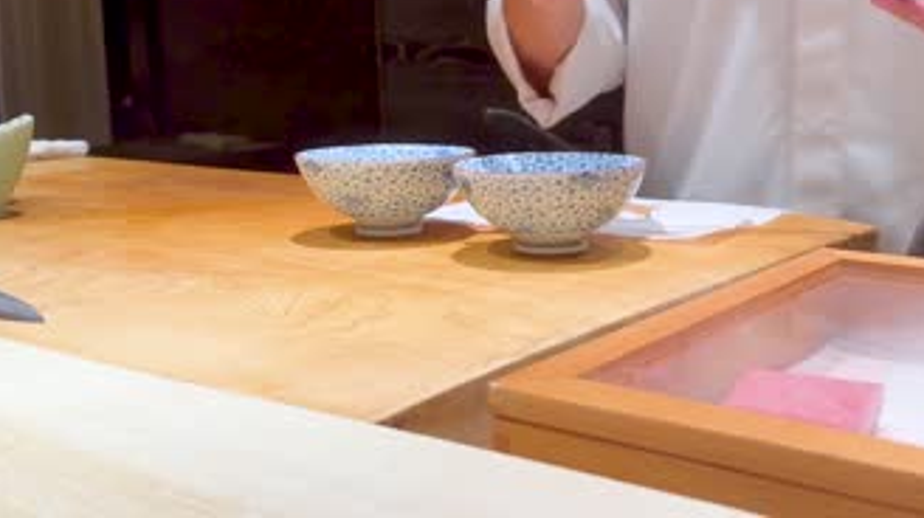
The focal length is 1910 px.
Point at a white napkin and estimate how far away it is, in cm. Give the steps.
Position in the image: (649, 218)
Endpoints: (429, 218), (781, 215)
Size in the image = √((781 - 429)² + (218 - 215)²) = 352 px
True size ≈ 24.7 cm
Depth = focal length × true size / size in the image = 1910 × 24.7 / 352 = 134.0 cm
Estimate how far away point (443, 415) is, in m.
0.934
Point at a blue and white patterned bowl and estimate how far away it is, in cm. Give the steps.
Position in the image: (550, 195)
Endpoints: (466, 195), (635, 192)
Size in the image = √((635 - 466)² + (195 - 192)²) = 169 px
True size ≈ 10.6 cm
Depth = focal length × true size / size in the image = 1910 × 10.6 / 169 = 119.8 cm
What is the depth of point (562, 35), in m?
1.625
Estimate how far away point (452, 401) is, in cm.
93.7
